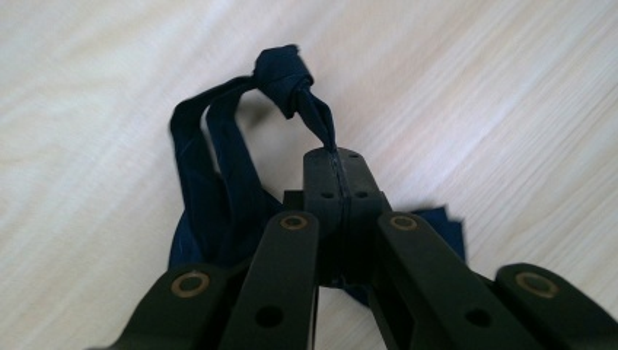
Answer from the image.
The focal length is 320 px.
Depth of the spot at pixel (398, 235) from the viewer, in mm? Roughly is fine. Just the number. -> 73
How far does the dark blue cloth strip located at (225, 175) lie from the point of view of this shot, in mm? Roughly is fine. Just the number. -> 115
